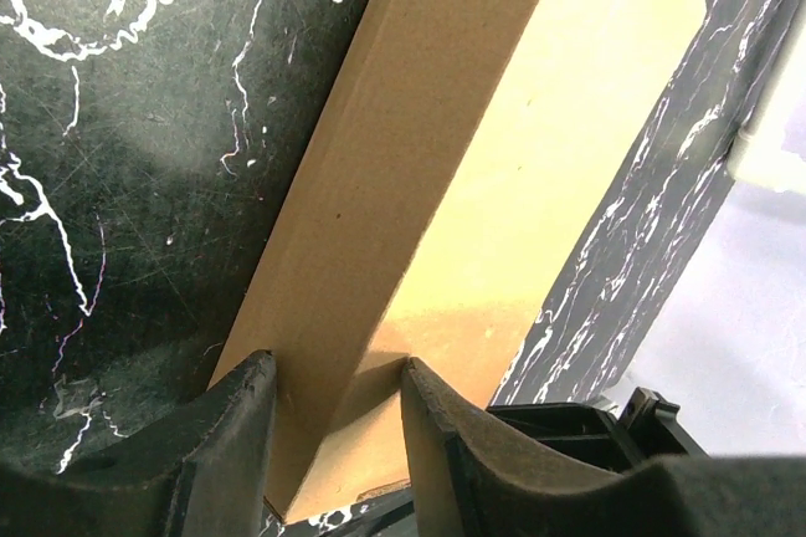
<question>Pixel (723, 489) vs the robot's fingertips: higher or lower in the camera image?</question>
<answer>lower</answer>
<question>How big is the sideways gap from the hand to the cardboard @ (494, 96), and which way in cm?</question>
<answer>3.4 cm right</answer>
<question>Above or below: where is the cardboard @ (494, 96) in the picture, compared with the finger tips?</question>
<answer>above</answer>
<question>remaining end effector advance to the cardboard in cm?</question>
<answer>2.2 cm</answer>
